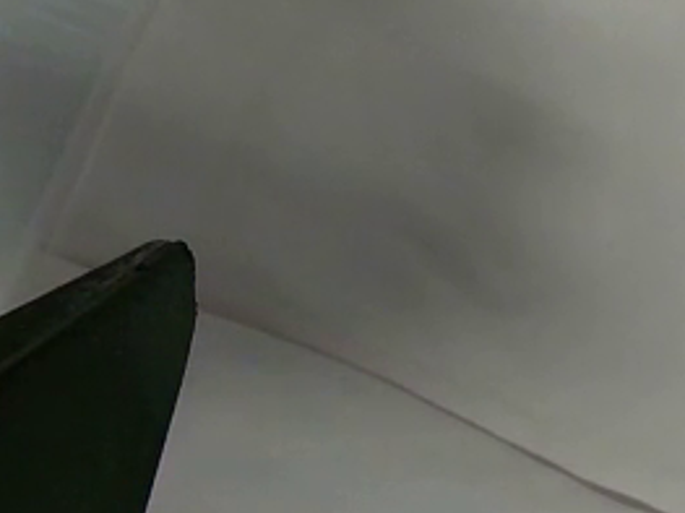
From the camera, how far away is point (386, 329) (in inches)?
9.18

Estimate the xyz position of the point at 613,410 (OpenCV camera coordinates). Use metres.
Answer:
(0.065, 0.037, 0.244)

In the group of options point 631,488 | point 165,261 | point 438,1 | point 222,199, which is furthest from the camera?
point 631,488

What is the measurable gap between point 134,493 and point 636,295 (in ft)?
0.43

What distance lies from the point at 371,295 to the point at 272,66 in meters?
0.06

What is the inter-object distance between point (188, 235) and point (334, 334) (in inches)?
1.54

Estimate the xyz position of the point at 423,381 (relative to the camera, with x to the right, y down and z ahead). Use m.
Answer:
(0.019, 0.029, 0.240)

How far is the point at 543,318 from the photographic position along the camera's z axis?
0.23 m

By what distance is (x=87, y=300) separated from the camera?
0.12 m

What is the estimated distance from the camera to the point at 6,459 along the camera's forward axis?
0.11 meters

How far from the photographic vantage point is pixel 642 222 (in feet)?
0.72

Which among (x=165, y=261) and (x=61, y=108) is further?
(x=61, y=108)

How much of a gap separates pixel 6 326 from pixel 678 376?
0.556 feet

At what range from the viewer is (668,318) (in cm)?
23.2

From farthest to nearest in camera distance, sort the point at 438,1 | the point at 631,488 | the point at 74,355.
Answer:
the point at 631,488
the point at 438,1
the point at 74,355

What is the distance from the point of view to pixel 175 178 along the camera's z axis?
0.710ft

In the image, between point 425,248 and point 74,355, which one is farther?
point 425,248

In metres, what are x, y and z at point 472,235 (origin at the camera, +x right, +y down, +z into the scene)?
(0.028, -0.005, 0.222)

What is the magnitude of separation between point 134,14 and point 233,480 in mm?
112

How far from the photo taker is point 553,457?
0.25 m

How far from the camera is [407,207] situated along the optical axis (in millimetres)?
219

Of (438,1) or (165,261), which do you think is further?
(438,1)
